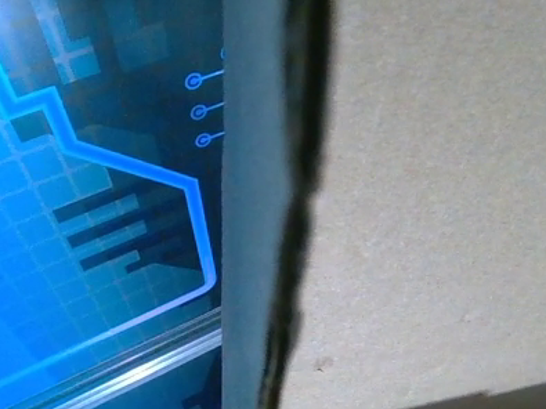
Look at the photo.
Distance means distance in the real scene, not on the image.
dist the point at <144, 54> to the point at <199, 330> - 44.1 centimeters
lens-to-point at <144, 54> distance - 47.7 centimeters
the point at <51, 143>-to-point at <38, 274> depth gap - 9.4 centimeters
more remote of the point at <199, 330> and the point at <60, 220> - The point at <199, 330>
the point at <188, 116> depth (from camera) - 54.5 centimeters
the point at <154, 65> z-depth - 48.9 centimeters
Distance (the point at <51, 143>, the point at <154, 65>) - 11.6 centimeters
